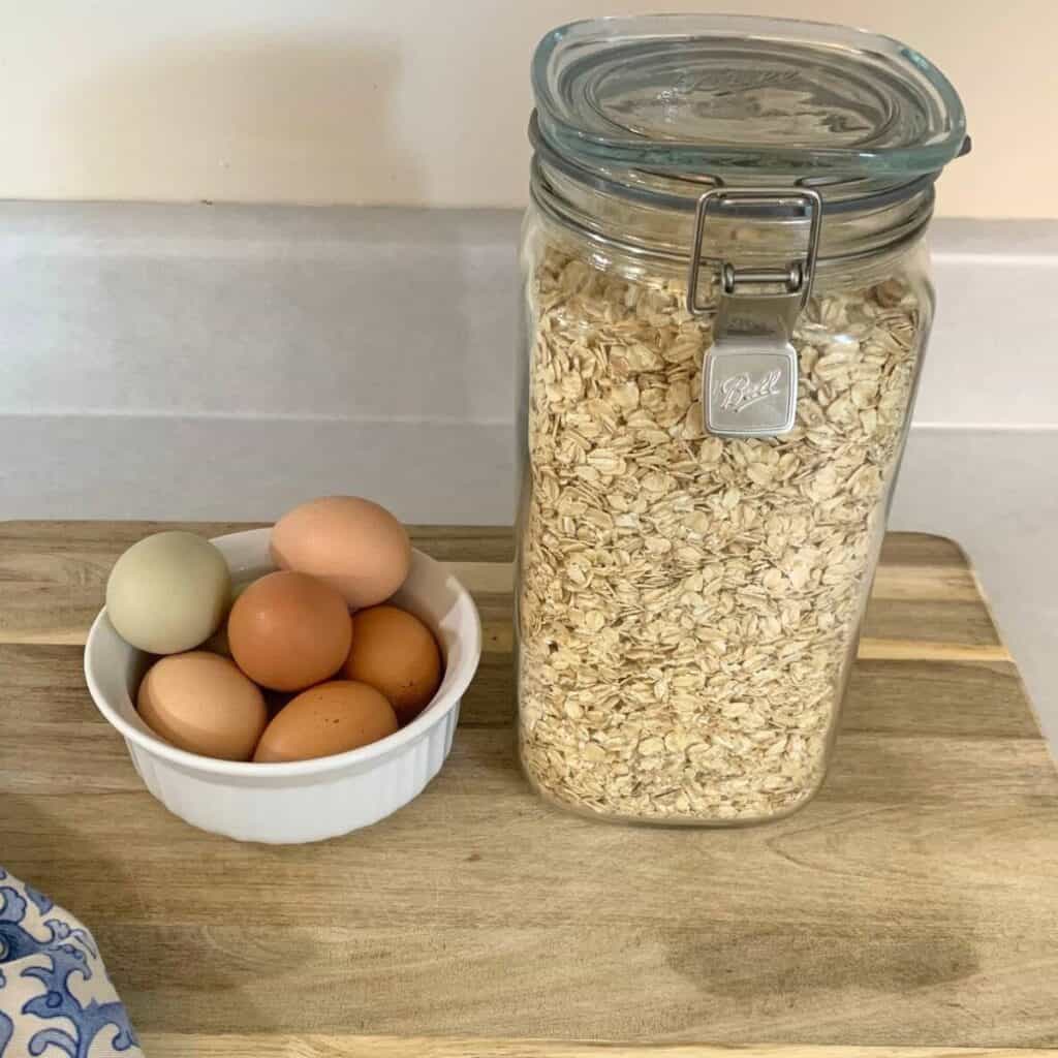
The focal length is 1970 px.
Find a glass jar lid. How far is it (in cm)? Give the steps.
Pixel: (745, 103)
Opposite edges: (535, 88), (964, 120)
Size in the image = √((964 - 535)² + (120 - 88)²) = 430 px
True size ≈ 13.5 cm
Depth = focal length · true size / size in the image = 1970 · 13.5 / 430 = 61.8 cm
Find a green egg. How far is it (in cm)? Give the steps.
Pixel: (168, 592)
Opposite edges: (119, 633), (218, 550)
Size in the image = √((218 - 119)² + (633 - 550)²) = 129 px
True size ≈ 4.5 cm
Depth = focal length · true size / size in the image = 1970 · 4.5 / 129 = 68.7 cm
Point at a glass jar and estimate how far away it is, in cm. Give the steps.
Pixel: (713, 397)
Opposite edges: (662, 822), (757, 23)
Size in the image = √((757 - 662)² + (822 - 23)²) = 805 px
True size ≈ 25.2 cm
Depth = focal length · true size / size in the image = 1970 · 25.2 / 805 = 61.7 cm
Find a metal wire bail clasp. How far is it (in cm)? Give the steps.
Pixel: (754, 322)
Opposite edges: (744, 435), (765, 189)
Size in the image = √((765 - 744)² + (435 - 189)²) = 247 px
True size ≈ 7.2 cm
Depth = focal length · true size / size in the image = 1970 · 7.2 / 247 = 57.4 cm
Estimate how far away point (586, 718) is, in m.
0.67
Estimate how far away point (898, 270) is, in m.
0.61
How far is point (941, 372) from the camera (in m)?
0.89
